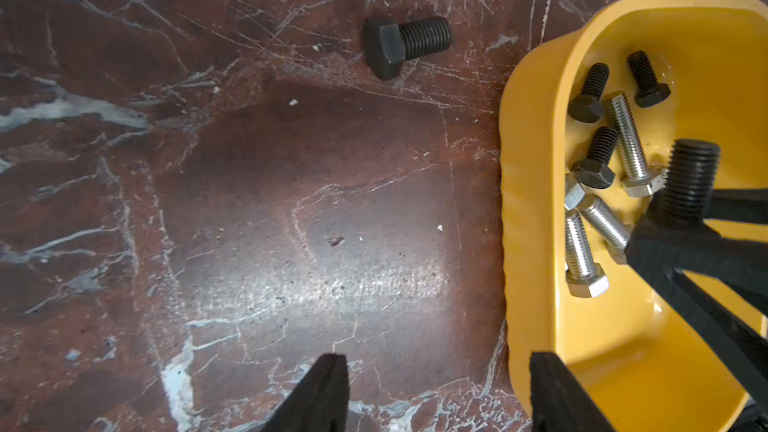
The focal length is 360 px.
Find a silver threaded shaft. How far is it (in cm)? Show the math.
Pixel: (616, 106)
Endpoints: (613, 94), (640, 180)
Apparent span = √((640 - 613)² + (180 - 94)²) = 90 px
Actual span ≈ 5.6 cm
Distance from the camera = focal length · actual span / apparent span = 360 · 5.6 / 90 = 22.4 cm
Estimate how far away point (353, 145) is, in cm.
17.8
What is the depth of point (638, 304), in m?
0.27
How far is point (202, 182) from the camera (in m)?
0.16
